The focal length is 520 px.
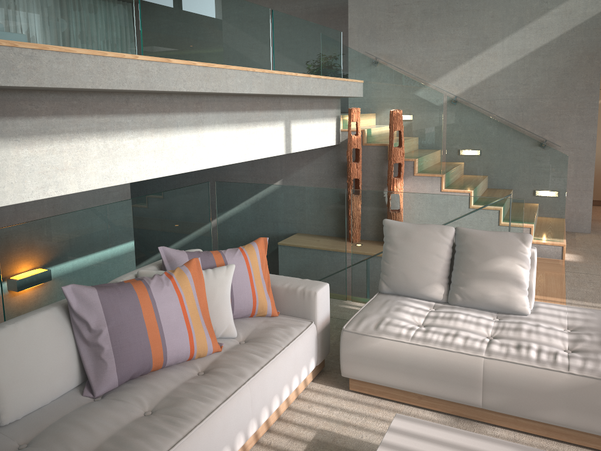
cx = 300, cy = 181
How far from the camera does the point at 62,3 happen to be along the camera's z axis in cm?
272

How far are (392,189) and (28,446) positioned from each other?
4.68 m

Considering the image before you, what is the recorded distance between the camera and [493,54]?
22.6ft

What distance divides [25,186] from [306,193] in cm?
236

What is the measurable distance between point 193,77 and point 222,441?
2.17m

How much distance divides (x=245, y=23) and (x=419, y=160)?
287 centimetres

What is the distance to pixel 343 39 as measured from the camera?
10.6m

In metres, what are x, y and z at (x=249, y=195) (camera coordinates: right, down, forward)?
(-0.47, 0.12, 4.78)

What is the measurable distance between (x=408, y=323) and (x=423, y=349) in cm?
29

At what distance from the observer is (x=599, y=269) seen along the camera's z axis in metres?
5.21

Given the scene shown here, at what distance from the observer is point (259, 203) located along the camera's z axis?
15.6 feet

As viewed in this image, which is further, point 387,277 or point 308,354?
point 387,277

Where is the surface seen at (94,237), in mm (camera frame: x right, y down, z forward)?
(-1480, 400, 3732)

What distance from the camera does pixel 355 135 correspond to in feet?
20.4

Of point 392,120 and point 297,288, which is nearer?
point 297,288

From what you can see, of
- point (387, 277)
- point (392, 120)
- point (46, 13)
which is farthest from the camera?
point (392, 120)

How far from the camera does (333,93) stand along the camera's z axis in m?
5.46

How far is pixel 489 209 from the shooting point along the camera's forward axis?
3.86 meters

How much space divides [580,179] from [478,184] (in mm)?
1700

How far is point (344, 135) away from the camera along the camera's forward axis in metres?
6.47

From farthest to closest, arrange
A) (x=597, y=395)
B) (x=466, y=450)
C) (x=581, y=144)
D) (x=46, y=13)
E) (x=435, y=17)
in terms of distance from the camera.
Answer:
(x=435, y=17), (x=581, y=144), (x=46, y=13), (x=597, y=395), (x=466, y=450)

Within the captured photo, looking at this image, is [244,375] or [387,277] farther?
[387,277]

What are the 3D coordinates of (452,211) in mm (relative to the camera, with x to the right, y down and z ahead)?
(1164, 228, 3979)
